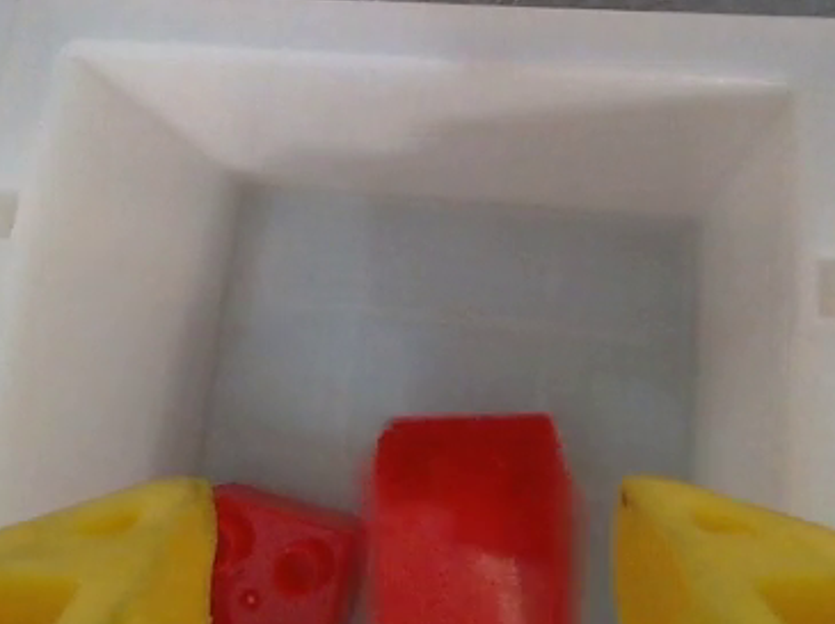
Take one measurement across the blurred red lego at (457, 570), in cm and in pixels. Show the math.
Actual size ~ 3.3 cm
Edge pixels: (367, 570), (573, 570)
Apparent size = 573 - 367 = 206 px
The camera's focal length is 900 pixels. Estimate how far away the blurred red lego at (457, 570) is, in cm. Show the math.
Depth = focal length * actual size / apparent size = 900 * 3.3 / 206 = 14.4 cm
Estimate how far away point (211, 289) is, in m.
0.188
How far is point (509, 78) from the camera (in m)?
0.120
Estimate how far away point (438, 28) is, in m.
0.121
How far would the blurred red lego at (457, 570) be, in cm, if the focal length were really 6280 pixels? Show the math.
Depth = focal length * actual size / apparent size = 6280 * 3.3 / 206 = 100.6 cm
